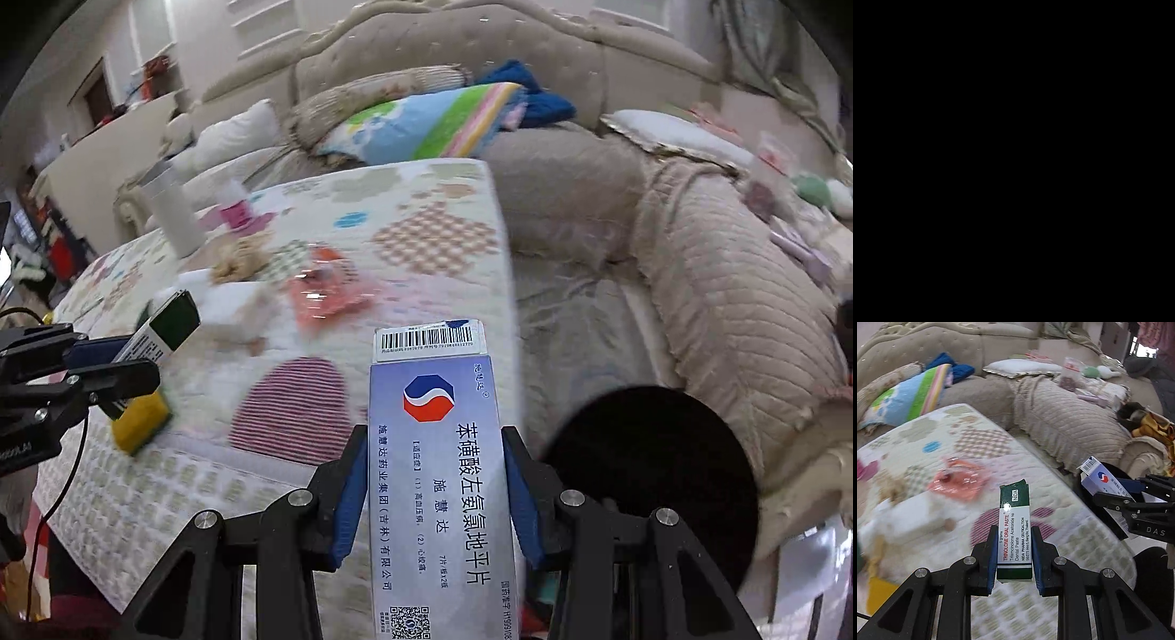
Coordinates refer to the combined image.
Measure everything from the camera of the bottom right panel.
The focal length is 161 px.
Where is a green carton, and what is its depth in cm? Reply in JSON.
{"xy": [1014, 531], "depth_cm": 10.9}
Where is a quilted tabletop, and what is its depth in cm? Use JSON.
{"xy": [954, 444], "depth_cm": 32.7}
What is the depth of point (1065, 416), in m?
0.795
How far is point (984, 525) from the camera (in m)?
0.226
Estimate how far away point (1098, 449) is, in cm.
68.7
